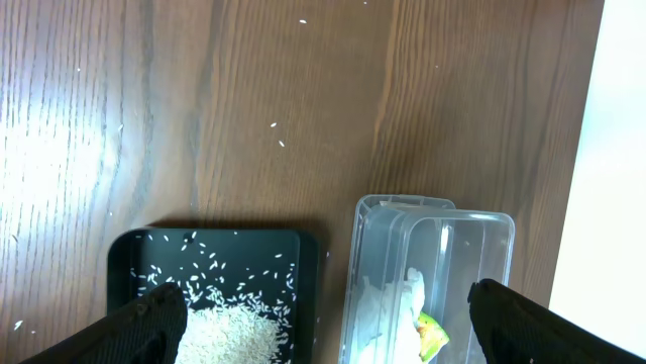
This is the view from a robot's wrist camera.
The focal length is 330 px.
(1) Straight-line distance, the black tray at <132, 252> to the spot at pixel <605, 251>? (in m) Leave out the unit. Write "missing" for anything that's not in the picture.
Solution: 0.597
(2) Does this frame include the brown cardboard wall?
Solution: no
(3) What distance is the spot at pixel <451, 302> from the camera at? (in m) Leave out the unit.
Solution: 0.410
